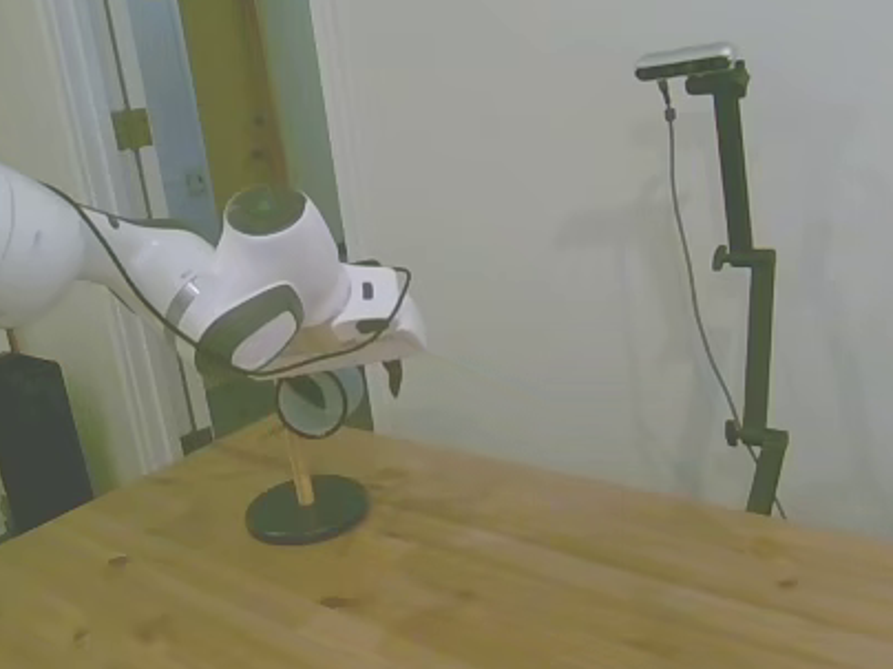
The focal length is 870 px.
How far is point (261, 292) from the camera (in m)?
0.74
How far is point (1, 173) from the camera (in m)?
0.55
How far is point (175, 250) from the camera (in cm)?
78.3
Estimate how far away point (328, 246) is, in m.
0.78
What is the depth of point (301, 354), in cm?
91.2
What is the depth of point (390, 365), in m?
0.95
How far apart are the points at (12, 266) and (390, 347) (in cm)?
44.3
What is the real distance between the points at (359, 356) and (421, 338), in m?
0.07
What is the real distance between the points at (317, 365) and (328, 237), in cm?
19.7
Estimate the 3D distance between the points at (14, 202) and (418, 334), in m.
0.44
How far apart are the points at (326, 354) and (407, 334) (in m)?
0.09
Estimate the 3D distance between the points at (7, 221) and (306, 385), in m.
0.48
